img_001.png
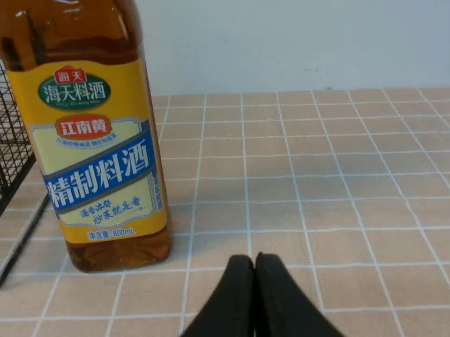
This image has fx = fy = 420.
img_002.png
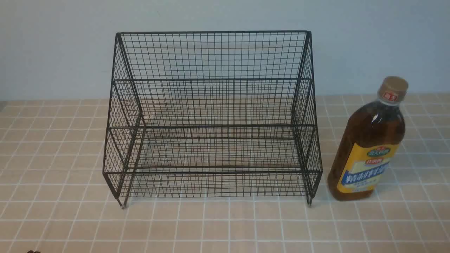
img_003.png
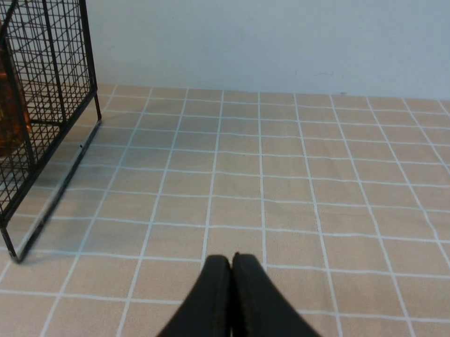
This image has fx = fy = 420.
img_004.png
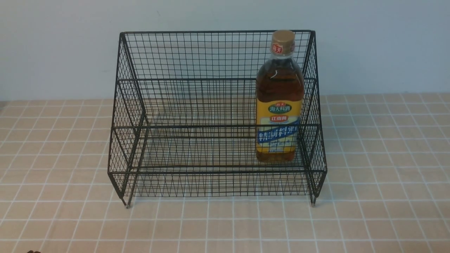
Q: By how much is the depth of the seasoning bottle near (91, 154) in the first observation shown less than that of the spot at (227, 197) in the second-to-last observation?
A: 28.3 cm
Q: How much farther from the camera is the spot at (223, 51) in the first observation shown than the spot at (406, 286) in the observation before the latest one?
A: 11.8 cm
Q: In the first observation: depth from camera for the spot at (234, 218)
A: 36.2 cm
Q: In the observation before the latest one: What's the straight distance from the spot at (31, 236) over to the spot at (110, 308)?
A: 13.7 cm
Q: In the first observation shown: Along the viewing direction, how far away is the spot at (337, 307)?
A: 28.8 cm
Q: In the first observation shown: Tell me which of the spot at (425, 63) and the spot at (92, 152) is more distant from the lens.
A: the spot at (425, 63)
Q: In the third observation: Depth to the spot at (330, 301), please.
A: 40.9 cm
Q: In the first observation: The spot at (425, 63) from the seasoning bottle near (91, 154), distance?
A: 48.2 cm
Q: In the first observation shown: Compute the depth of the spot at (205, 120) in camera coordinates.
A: 51.1 cm
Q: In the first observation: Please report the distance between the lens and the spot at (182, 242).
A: 34.4 cm
